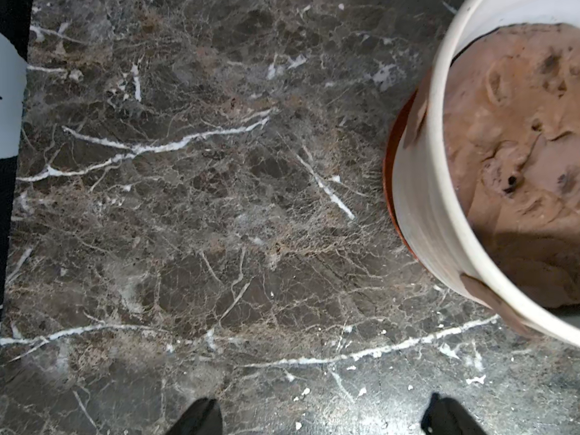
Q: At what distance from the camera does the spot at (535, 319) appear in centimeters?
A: About 14.1 cm.
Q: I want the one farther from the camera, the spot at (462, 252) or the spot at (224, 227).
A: The spot at (224, 227).
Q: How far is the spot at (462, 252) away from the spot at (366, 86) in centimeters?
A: About 23.6 cm.
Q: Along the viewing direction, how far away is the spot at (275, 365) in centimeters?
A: About 32.9 cm.
